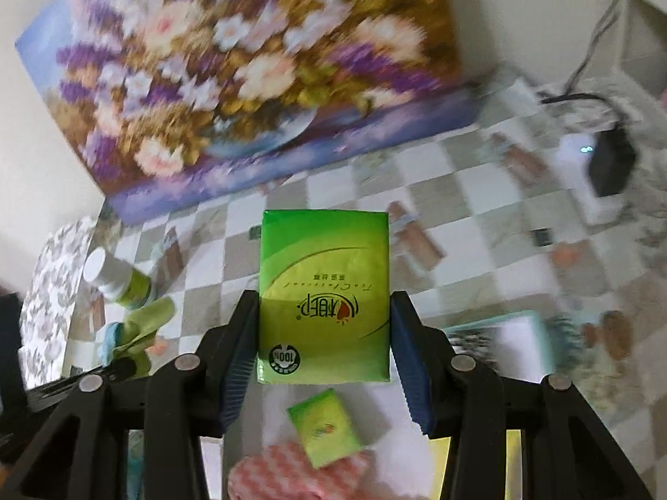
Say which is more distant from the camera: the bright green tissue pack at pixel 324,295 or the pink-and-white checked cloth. the pink-and-white checked cloth
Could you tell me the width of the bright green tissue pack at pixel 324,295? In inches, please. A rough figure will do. ~2 inches
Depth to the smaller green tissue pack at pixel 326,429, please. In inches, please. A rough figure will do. ~9 inches
